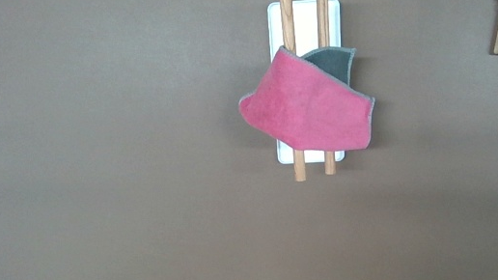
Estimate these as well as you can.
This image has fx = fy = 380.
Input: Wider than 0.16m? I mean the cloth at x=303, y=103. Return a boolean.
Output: False
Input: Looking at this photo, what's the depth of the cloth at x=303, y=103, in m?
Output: 0.457m or so.
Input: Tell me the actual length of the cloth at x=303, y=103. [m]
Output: 0.185m, roughly.
